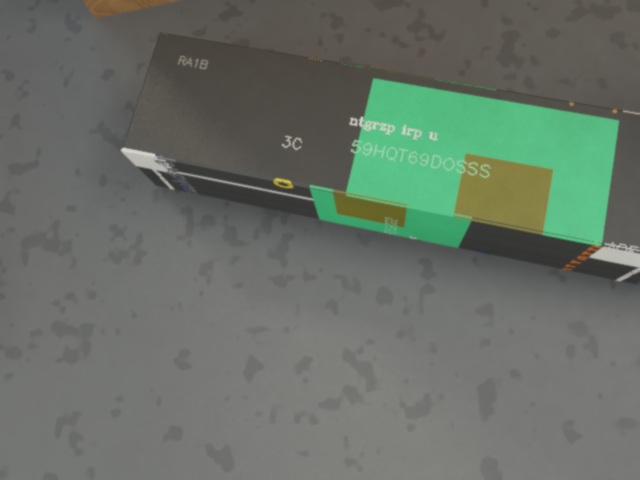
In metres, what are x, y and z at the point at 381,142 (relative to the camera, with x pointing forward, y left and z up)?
(0.198, -0.019, 0.030)

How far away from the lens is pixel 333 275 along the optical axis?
0.225 metres

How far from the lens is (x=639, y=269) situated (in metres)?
0.197

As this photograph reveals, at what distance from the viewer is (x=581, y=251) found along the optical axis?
7.63 inches

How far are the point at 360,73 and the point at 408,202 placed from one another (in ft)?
0.150

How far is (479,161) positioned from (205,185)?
9.3 centimetres

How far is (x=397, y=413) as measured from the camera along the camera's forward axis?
0.693 feet

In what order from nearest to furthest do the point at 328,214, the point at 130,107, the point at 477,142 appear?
1. the point at 477,142
2. the point at 328,214
3. the point at 130,107

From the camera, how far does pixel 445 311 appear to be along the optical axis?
218 mm

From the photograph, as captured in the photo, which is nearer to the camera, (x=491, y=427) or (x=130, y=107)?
(x=491, y=427)

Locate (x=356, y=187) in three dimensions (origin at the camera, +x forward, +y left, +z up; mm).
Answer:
(195, -11, 16)

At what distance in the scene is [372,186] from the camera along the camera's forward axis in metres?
0.195

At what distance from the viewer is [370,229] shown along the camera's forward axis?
0.227m

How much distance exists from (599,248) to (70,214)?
183 mm

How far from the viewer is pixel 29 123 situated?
0.251 m

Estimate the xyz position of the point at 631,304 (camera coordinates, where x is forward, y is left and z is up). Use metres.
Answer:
(0.214, -0.104, -0.022)

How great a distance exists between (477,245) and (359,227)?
0.041 meters

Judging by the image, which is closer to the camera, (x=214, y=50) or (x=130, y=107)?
(x=214, y=50)

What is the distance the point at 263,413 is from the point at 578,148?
13.1 centimetres

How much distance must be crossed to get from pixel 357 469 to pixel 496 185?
0.101 meters

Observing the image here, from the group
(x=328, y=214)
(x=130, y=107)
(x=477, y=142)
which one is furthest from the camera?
(x=130, y=107)

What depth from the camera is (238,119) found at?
8.04 inches
